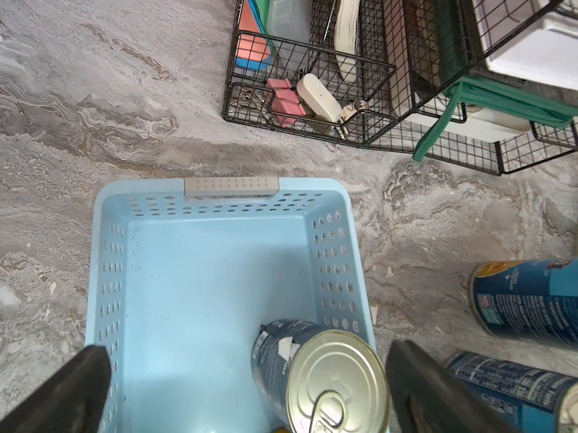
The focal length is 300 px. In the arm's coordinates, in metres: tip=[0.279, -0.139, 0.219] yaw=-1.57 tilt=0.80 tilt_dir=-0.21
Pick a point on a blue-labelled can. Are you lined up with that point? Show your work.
Blue-labelled can: at (561, 408)
Going straight down, the gripper lands at: (203, 308)
Error right in the picture ≈ 0.260 m
Error up in the picture ≈ -0.062 m
Picture right, in the arm's axes = (cos(yaw), sin(yaw)) = (cos(-1.57), sin(-1.57)) = (0.001, -1.000)
Picture up, in the arm's axes = (-sin(yaw), cos(yaw)) = (1.000, 0.001)
Move = error right * picture right + error up * picture up = 0.260 * (0.001, -1.000) + (-0.062) * (1.000, 0.001) = (-0.062, -0.260) m
New position = tip + move = (0.279, -0.139) + (-0.062, -0.260) = (0.217, -0.399) m
Distance to move = sqrt((-0.062)^2 + (-0.260)^2) = 0.267 m
Lined up (within 0.02 m)? 0.267 >= 0.02, so no
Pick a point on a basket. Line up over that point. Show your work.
Basket: at (219, 255)
Going straight down, the gripper lands at: (203, 308)
Error right in the picture ≈ 0.013 m
Error up in the picture ≈ 0.048 m
Picture right, in the arm's axes = (cos(yaw), sin(yaw)) = (cos(-1.57), sin(-1.57)) = (0.001, -1.000)
Picture up, in the arm's axes = (-sin(yaw), cos(yaw)) = (1.000, 0.001)
Move = error right * picture right + error up * picture up = 0.013 * (0.001, -1.000) + 0.048 * (1.000, 0.001) = (0.048, -0.013) m
New position = tip + move = (0.279, -0.139) + (0.048, -0.013) = (0.327, -0.152) m
Distance to move = sqrt(0.048^2 + (-0.013)^2) = 0.050 m
Lined up before moving (within 0.02 m)? 0.050 >= 0.02, so no
